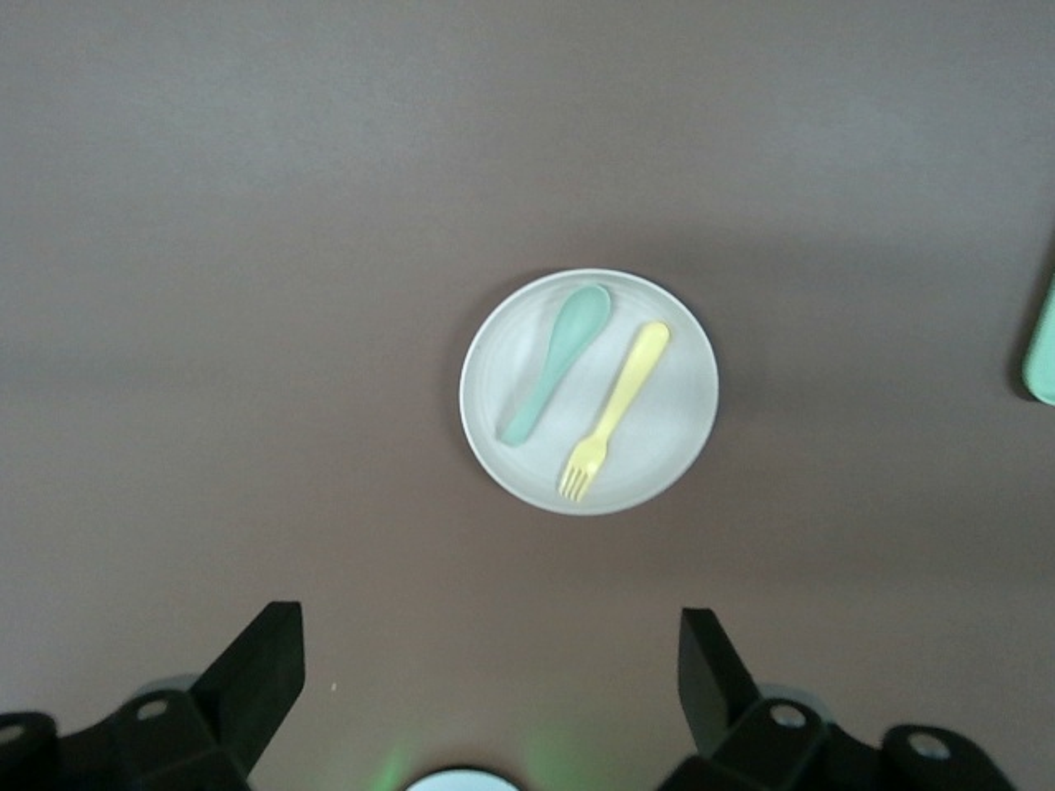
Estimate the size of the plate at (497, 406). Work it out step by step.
True size ≈ 20.2 cm
Edge pixels: (460, 392), (717, 392)
Apparent size = 717 − 460 = 257 px
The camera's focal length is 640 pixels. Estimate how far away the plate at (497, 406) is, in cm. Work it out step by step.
Distance = focal length × true size ÷ apparent size = 640 × 20.2 ÷ 257 = 50.3 cm
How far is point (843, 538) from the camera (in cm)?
57.2
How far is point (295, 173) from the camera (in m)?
0.456
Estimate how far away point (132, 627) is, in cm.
57.6
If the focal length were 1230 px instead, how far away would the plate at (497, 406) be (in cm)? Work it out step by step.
Distance = focal length × true size ÷ apparent size = 1230 × 20.2 ÷ 257 = 96.7 cm
